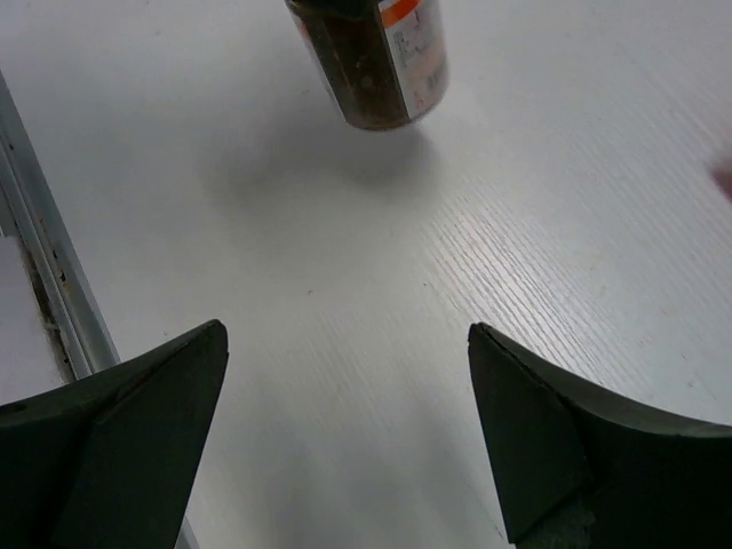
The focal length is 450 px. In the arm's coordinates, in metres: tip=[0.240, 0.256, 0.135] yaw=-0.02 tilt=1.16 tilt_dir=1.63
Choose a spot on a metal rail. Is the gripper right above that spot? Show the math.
Metal rail: pixel (46, 287)
Where the gripper would land: (391, 361)
Gap right in the image ≈ -0.249 m
Gap up in the image ≈ 0.054 m
Image right, in the arm's axes = (cos(yaw), sin(yaw)) = (cos(-0.02), sin(-0.02)) = (1.000, -0.020)
Image up, in the arm's axes = (-sin(yaw), cos(yaw)) = (0.020, 1.000)
Move = gap right × image right + gap up × image up = -0.249 × (1.000, -0.020) + 0.054 × (0.020, 1.000) = (-0.248, 0.059) m
Target = tip + move = (0.240, 0.256) + (-0.248, 0.059) = (-0.008, 0.315) m
Distance to move = √((-0.248)² + 0.059²) = 0.255 m
Lined up (within 0.02 m)? 0.255 ≥ 0.02, so no
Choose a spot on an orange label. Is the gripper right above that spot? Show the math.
Orange label: pixel (418, 57)
Where the gripper would land: (391, 361)
Gap right in the image ≈ 0.024 m
Gap up in the image ≈ 0.133 m
Image right, in the arm's axes = (cos(yaw), sin(yaw)) = (cos(-0.02), sin(-0.02)) = (1.000, -0.020)
Image up, in the arm's axes = (-sin(yaw), cos(yaw)) = (0.020, 1.000)
Move = gap right × image right + gap up × image up = 0.024 × (1.000, -0.020) + 0.133 × (0.020, 1.000) = (0.027, 0.133) m
Target = tip + move = (0.240, 0.256) + (0.027, 0.133) = (0.267, 0.389) m
Distance to move = √(0.027² + 0.133²) = 0.136 m
Lined up (within 0.02 m)? 0.136 ≥ 0.02, so no
